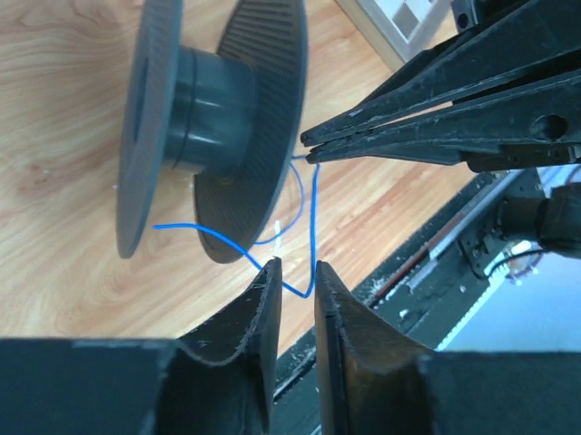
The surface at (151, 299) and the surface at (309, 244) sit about 6.7 in from each other.
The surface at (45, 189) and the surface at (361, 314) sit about 12.2 in from each other.
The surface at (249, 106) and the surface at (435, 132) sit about 5.5 in from each other.
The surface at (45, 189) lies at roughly 12.4 in from the camera.
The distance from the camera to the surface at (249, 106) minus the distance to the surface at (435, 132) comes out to 4.4 in.
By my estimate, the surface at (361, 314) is 3.6 in from the camera.
